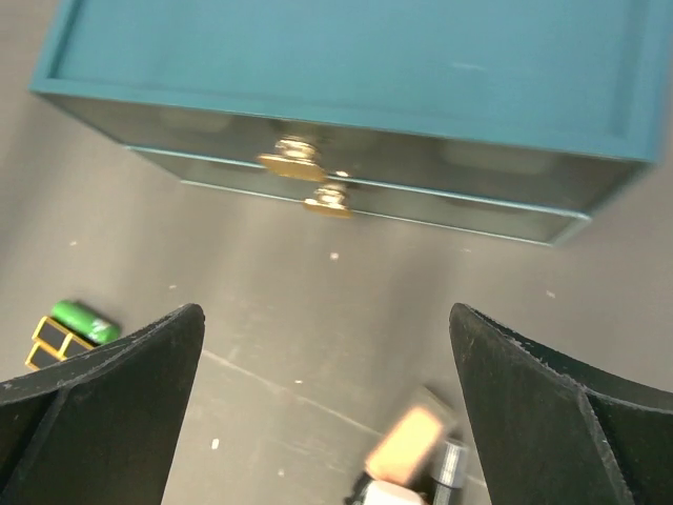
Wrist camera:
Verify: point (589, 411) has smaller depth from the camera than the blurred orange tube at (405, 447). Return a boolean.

True

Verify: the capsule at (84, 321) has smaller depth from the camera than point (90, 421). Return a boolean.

False

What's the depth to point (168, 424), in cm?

I'd say 11.7 cm.

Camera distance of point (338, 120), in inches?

7.6 in.

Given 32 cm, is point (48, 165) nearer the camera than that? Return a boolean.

False

